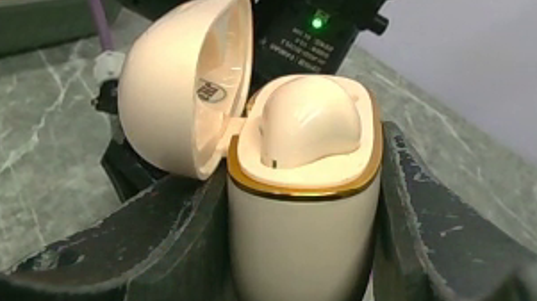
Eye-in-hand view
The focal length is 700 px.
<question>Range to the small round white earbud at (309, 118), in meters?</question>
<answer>Somewhere near 0.098 meters.</answer>
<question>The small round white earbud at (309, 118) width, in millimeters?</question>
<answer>My estimate is 14 millimeters.</answer>
